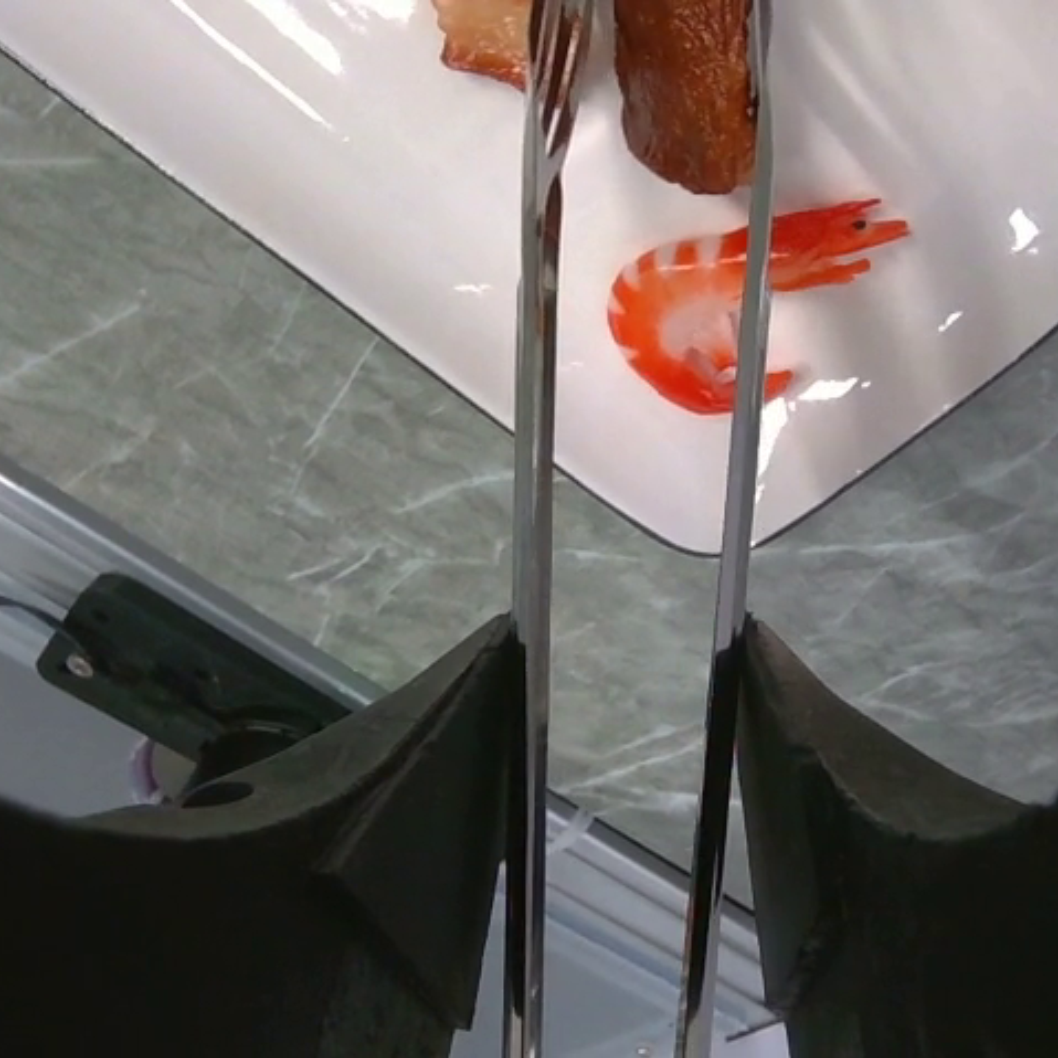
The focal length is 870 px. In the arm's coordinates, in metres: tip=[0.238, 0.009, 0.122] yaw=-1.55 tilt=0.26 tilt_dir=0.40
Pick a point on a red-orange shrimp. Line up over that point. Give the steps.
Red-orange shrimp: at (676, 297)
Where the gripper would land: (675, 381)
Offset right in the image ≈ 0.000 m
Offset up in the image ≈ 0.023 m
Image right, in the arm's axes = (cos(yaw), sin(yaw)) = (cos(-1.55), sin(-1.55)) = (0.021, -1.000)
Image up, in the arm's axes = (-sin(yaw), cos(yaw)) = (1.000, 0.021)
Move = offset right × image right + offset up × image up = 0.000 × (0.021, -1.000) + 0.023 × (1.000, 0.021) = (0.023, 0.000) m
New position = tip + move = (0.238, 0.009) + (0.023, 0.000) = (0.261, 0.009) m
Distance to move = √(0.023² + 0.000²) = 0.023 m
Lined up before the move (within 0.02 m)? 0.023 ≥ 0.02, so no
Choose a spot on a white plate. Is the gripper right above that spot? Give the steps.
White plate: at (1017, 127)
Where the gripper would land: (675, 381)
Offset right in the image ≈ 0.070 m
Offset up in the image ≈ 0.064 m
Image right, in the arm's axes = (cos(yaw), sin(yaw)) = (cos(-1.55), sin(-1.55)) = (0.021, -1.000)
Image up, in the arm's axes = (-sin(yaw), cos(yaw)) = (1.000, 0.021)
Move = offset right × image right + offset up × image up = 0.070 × (0.021, -1.000) + 0.064 × (1.000, 0.021) = (0.065, -0.069) m
New position = tip + move = (0.238, 0.009) + (0.065, -0.069) = (0.303, -0.060) m
Distance to move = √(0.065² + (-0.069)²) = 0.095 m
Lined up (within 0.02 m)? 0.095 ≥ 0.02, so no
